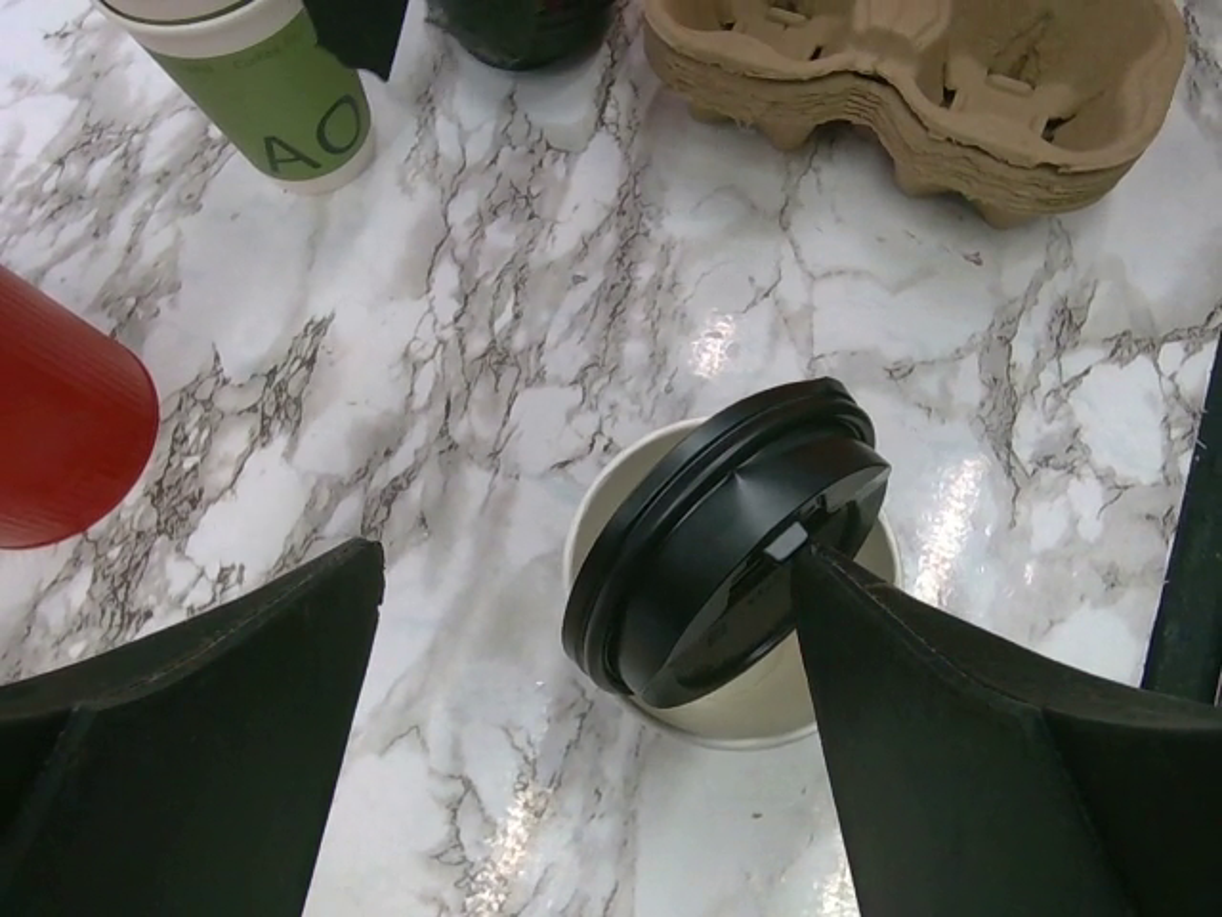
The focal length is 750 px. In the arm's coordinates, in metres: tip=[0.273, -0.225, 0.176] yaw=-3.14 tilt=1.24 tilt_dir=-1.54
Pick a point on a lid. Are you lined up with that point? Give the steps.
Lid: pixel (680, 587)
Going straight down, the gripper lands at: (588, 571)
Offset right in the picture ≈ 0.019 m
Offset up in the picture ≈ -0.004 m
Picture right, in the arm's axes = (cos(yaw), sin(yaw)) = (cos(-3.14), sin(-3.14)) = (-1.000, -0.002)
Picture up, in the arm's axes = (-sin(yaw), cos(yaw)) = (0.002, -1.000)
Move = offset right × picture right + offset up × picture up = 0.019 × (-1.000, -0.002) + (-0.004) × (0.002, -1.000) = (-0.019, 0.004) m
Goal = tip + move = (0.273, -0.225) + (-0.019, 0.004) = (0.254, -0.221) m
Distance to move = √((-0.019)² + 0.004²) = 0.019 m
Lined up (within 0.02 m)? 0.019 < 0.02, so yes
